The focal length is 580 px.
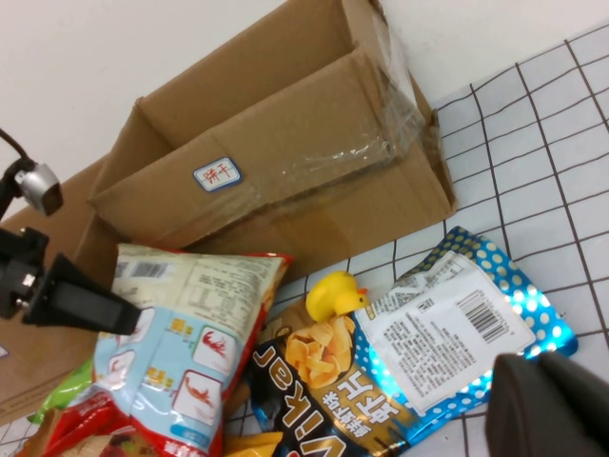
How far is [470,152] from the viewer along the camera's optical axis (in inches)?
22.10

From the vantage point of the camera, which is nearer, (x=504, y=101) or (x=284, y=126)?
(x=284, y=126)

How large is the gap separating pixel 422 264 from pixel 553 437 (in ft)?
1.217

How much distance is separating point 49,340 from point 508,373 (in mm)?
594

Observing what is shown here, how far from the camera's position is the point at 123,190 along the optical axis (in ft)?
1.637

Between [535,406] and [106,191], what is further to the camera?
[106,191]

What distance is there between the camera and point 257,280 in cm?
48.0

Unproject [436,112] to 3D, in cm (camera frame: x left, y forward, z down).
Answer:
(-14.5, 63.6, -14.0)

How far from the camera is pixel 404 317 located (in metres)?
0.394

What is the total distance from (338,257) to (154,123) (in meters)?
0.261

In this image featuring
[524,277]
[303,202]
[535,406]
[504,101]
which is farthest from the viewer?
[504,101]

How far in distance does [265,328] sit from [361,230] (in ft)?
0.414

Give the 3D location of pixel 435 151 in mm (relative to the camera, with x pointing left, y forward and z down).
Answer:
(-126, 558, -86)

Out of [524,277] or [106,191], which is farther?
[106,191]

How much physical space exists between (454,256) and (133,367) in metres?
0.254

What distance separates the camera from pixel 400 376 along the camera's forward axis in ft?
1.276

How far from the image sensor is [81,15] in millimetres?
597

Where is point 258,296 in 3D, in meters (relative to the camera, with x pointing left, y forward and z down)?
(0.038, 0.477, 0.046)

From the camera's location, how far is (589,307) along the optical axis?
1.277ft

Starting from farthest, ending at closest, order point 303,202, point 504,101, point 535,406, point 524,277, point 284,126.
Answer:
point 504,101 > point 303,202 > point 284,126 > point 524,277 > point 535,406

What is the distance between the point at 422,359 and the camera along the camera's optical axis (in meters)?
0.384

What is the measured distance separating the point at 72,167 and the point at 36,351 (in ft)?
0.780

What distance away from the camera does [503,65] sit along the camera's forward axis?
61.8 cm
